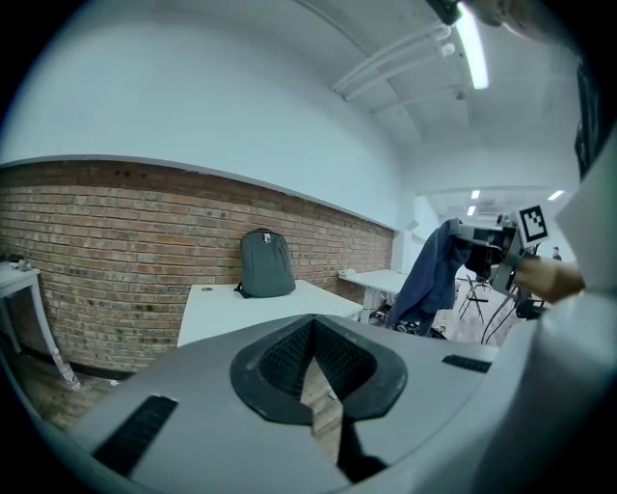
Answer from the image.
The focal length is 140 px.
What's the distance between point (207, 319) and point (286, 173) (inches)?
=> 36
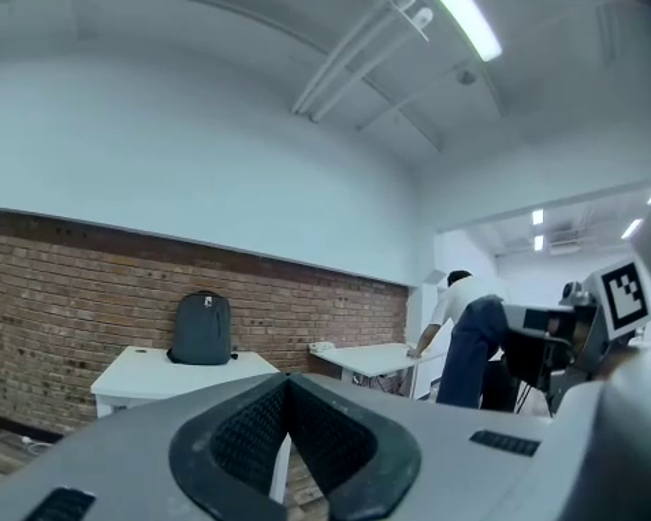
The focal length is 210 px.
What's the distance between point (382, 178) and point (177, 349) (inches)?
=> 95
